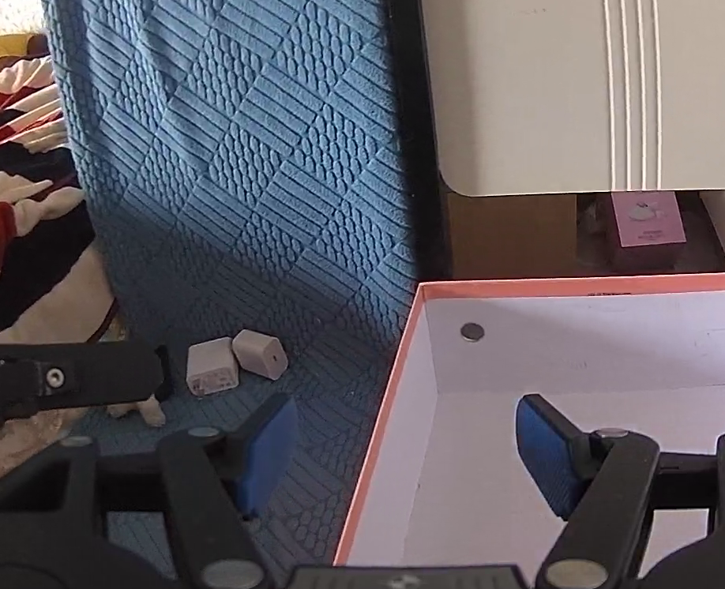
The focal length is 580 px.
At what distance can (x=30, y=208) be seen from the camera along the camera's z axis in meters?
0.541

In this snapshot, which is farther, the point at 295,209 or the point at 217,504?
the point at 295,209

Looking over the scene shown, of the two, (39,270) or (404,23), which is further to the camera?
(39,270)

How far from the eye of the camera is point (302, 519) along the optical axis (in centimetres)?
41.1

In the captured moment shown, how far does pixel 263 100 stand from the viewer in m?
0.439

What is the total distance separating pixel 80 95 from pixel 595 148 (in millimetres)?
454

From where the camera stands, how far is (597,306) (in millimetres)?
415

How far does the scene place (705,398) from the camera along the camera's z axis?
416mm

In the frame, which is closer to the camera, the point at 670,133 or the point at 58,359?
the point at 58,359

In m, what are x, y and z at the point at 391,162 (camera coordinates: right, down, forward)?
(0.021, -0.097, 0.422)

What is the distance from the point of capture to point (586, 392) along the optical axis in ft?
1.498

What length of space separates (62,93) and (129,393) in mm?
432

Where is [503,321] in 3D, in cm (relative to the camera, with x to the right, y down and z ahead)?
(10.8, 2.1, 44.3)

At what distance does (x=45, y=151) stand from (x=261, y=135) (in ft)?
1.267

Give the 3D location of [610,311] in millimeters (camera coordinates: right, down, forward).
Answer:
(186, 14, 414)

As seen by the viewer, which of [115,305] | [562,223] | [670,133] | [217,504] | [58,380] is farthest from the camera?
[562,223]

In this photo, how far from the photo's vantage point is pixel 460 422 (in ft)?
1.510

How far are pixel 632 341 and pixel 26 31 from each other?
5.901 feet

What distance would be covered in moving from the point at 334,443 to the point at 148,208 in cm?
27.6

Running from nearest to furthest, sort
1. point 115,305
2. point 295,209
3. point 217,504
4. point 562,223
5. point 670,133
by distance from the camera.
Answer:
point 217,504, point 670,133, point 295,209, point 115,305, point 562,223

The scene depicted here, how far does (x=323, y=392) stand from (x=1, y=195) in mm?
399

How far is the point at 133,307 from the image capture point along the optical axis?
592 millimetres

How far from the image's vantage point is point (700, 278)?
383 mm
